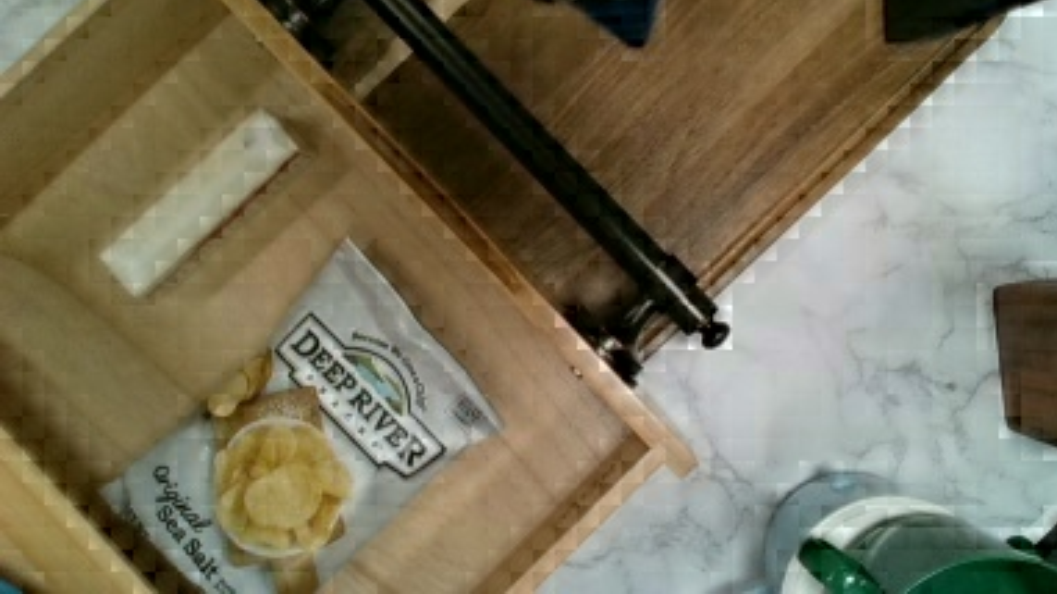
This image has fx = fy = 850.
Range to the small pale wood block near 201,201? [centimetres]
44.6 cm

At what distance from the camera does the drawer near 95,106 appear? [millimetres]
452 mm

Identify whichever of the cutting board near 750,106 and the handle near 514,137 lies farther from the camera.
the cutting board

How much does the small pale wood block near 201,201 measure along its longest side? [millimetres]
117 mm

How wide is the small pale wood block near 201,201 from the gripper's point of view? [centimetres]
3.0 cm

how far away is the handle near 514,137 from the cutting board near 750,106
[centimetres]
14.9 cm

